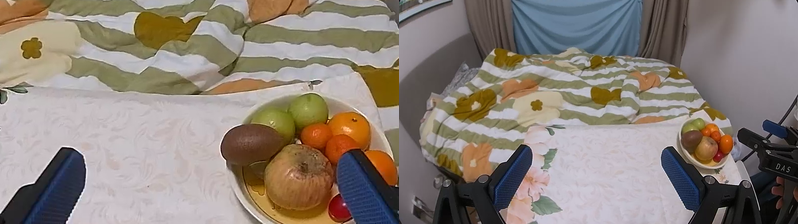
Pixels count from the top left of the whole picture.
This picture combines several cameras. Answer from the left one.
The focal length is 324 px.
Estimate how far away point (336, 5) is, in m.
0.941
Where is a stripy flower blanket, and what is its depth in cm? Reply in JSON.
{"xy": [129, 31], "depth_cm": 82.2}
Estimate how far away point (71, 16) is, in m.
0.898
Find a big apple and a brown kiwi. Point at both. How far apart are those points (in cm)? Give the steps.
Big apple: at (298, 176), depth: about 28.5 cm
Brown kiwi: at (250, 145), depth: about 31.0 cm
Offset in the image plane: about 5.1 cm
Depth offset = 31.0 - 28.5 = 2.5 cm
Distance = sqrt(offset in the image plane^2 + depth offset^2) = sqrt(5.1^2 + 2.5^2) = 5.7 cm
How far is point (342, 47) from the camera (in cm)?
80.5
